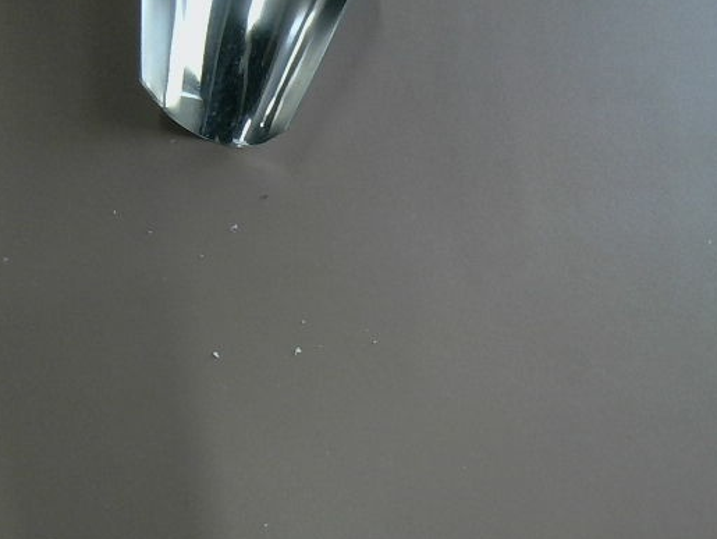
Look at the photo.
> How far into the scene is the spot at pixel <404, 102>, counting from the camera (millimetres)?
323 millimetres
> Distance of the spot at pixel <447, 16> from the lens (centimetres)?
32.3 centimetres
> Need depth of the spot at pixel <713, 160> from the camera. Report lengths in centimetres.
33.3 centimetres
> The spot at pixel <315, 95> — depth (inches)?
12.6 inches
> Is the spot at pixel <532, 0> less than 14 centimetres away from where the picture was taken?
no
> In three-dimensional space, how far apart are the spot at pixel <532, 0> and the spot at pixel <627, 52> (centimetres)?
5.7 centimetres
